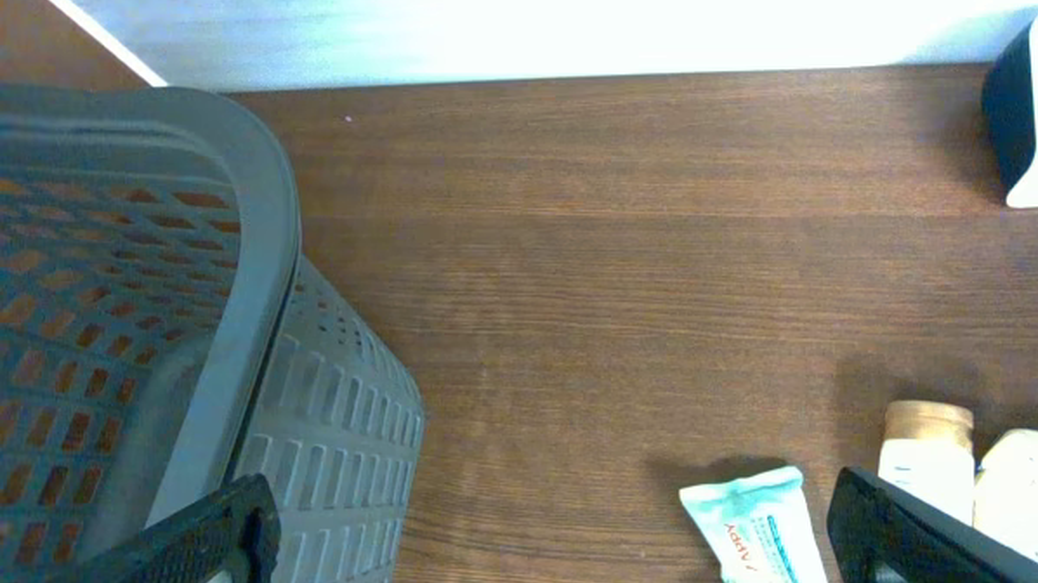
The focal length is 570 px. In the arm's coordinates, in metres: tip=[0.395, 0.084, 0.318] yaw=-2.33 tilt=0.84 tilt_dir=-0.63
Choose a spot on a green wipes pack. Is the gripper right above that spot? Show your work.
Green wipes pack: at (750, 516)
Spot straight below the gripper: (621, 518)
Error right in the picture ~ 0.084 m
Error up in the picture ~ 0.001 m
Picture right, in the arm's axes = (cos(yaw), sin(yaw)) = (cos(-2.33), sin(-2.33)) = (-0.688, -0.725)
Picture up, in the arm's axes = (-sin(yaw), cos(yaw)) = (0.725, -0.688)
Move = error right * picture right + error up * picture up = 0.084 * (-0.688, -0.725) + 0.001 * (0.725, -0.688) = (-0.057, -0.062) m
Goal = tip + move = (0.395, 0.084) + (-0.057, -0.062) = (0.338, 0.022) m
Distance to move = sqrt((-0.057)**2 + (-0.062)**2) = 0.084 m
Lined up (within 0.02 m)? 0.084 >= 0.02, so no
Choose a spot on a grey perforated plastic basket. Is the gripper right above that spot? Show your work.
Grey perforated plastic basket: at (252, 405)
Spot straight below the gripper: (621, 518)
Error right in the picture ~ -0.098 m
Error up in the picture ~ 0.028 m
Picture right, in the arm's axes = (cos(yaw), sin(yaw)) = (cos(-2.33), sin(-2.33)) = (-0.688, -0.725)
Picture up, in the arm's axes = (-sin(yaw), cos(yaw)) = (0.725, -0.688)
Move = error right * picture right + error up * picture up = -0.098 * (-0.688, -0.725) + 0.028 * (0.725, -0.688) = (0.088, 0.052) m
Goal = tip + move = (0.395, 0.084) + (0.088, 0.052) = (0.483, 0.136) m
Distance to move = sqrt(0.088**2 + 0.052**2) = 0.102 m
Lined up (within 0.02 m)? 0.102 >= 0.02, so no
